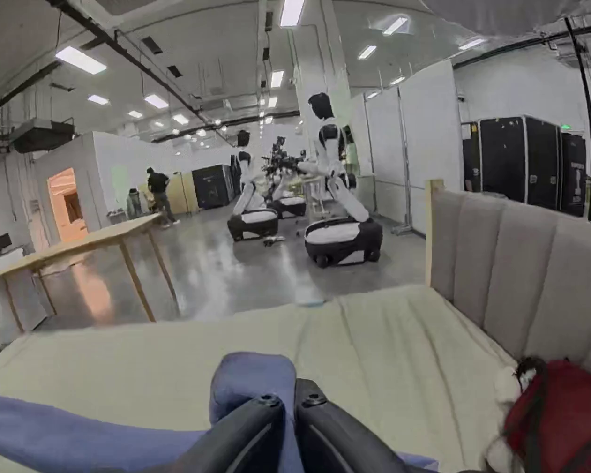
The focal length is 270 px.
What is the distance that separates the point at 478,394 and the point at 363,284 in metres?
1.603

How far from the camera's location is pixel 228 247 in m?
3.667

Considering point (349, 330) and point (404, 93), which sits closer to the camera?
point (349, 330)

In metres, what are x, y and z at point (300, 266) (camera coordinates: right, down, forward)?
(0.050, 0.290, 2.529)

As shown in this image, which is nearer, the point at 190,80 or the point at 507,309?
the point at 507,309

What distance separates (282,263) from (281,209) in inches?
80.34

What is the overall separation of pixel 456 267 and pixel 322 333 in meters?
0.450

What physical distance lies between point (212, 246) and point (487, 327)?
12.268 ft

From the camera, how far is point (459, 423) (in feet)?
1.124

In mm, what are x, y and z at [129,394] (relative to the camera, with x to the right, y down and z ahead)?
(-436, 393, 515)

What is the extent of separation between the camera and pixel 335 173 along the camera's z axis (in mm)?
2157

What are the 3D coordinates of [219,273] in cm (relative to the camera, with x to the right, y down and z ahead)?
(-81.1, 37.7, 272.1)

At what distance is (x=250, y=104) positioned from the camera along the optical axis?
765.0cm

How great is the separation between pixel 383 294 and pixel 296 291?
4.038 feet

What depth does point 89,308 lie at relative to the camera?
7.478 ft

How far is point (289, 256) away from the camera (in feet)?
9.373

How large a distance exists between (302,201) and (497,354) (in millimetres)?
4418

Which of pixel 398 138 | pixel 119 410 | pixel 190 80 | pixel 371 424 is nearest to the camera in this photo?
pixel 371 424

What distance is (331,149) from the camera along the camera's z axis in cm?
210.3

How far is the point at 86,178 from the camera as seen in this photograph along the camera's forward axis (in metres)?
5.409

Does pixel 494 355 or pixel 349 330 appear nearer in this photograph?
pixel 494 355

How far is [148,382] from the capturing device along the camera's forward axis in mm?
562

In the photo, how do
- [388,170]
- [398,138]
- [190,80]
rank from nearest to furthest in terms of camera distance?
[398,138]
[388,170]
[190,80]
